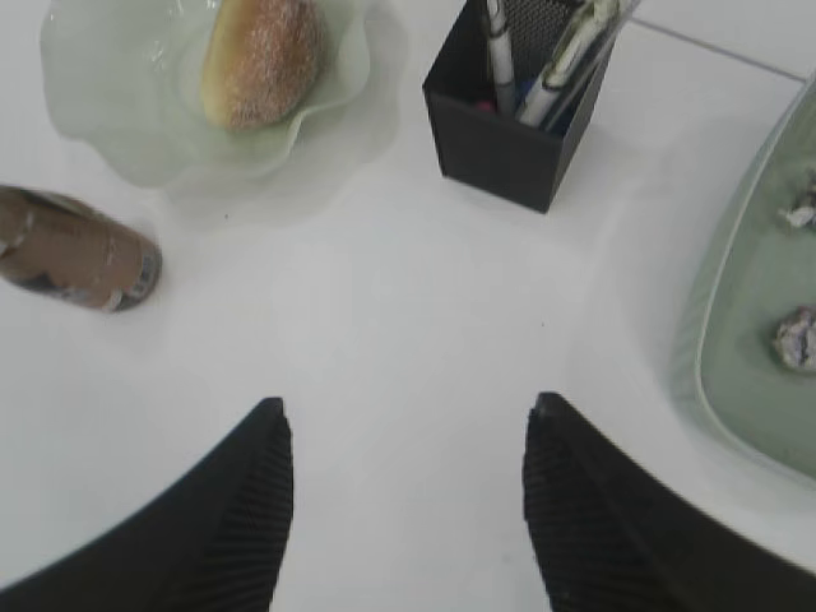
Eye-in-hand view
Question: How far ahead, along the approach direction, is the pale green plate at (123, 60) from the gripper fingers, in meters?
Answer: It's 0.361 m.

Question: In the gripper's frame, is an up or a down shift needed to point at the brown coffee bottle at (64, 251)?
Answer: Go down.

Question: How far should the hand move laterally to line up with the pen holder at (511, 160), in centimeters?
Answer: It comes to 6.0 cm to the right.

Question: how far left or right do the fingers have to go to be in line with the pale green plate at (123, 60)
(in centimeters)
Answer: 18.6 cm to the left.

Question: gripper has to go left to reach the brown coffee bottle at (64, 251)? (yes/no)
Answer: Yes.

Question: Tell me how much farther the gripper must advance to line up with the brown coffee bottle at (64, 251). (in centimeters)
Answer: 20.8 cm ahead.

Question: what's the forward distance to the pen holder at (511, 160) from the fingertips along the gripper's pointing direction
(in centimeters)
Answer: Around 22.0 cm to go.

